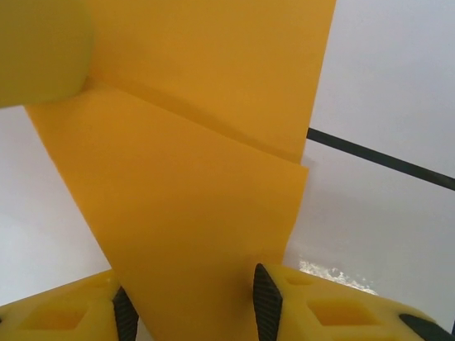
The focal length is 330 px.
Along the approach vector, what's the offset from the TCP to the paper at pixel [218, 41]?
53 mm from the fingertips.
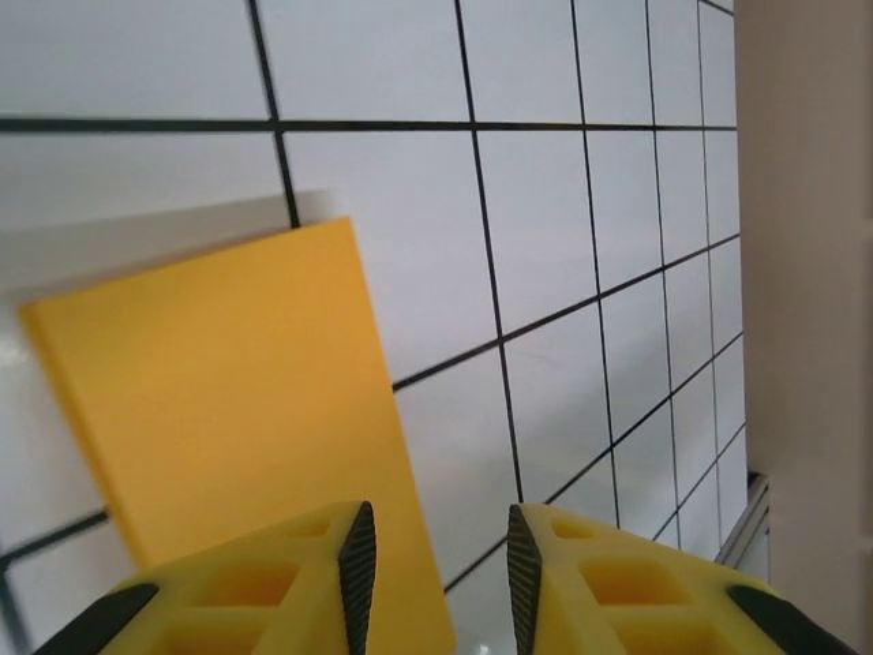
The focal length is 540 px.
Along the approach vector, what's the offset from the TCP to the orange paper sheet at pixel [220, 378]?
64 mm from the fingertips.
